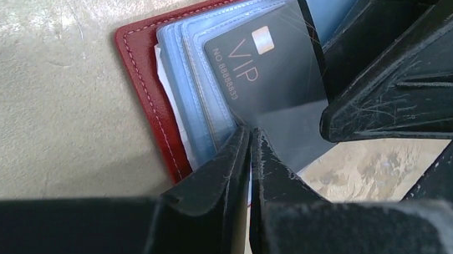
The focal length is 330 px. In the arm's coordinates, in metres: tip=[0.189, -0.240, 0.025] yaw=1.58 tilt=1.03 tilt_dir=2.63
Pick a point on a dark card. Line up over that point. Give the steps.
Dark card: pixel (267, 63)
Where the gripper would land: (230, 131)
Offset right in the picture ~ 0.007 m
Offset up in the picture ~ 0.033 m
Picture right, in the arm's axes = (cos(yaw), sin(yaw)) = (cos(1.58), sin(1.58)) = (-0.009, 1.000)
Picture up, in the arm's axes = (-sin(yaw), cos(yaw)) = (-1.000, -0.009)
Move = offset right * picture right + offset up * picture up = 0.007 * (-0.009, 1.000) + 0.033 * (-1.000, -0.009) = (-0.033, 0.007) m
Target = tip + move = (0.189, -0.240) + (-0.033, 0.007) = (0.156, -0.233) m
Distance to move = sqrt((-0.033)**2 + 0.007**2) = 0.034 m
Lined up before moving (within 0.02 m)? 0.034 >= 0.02, so no
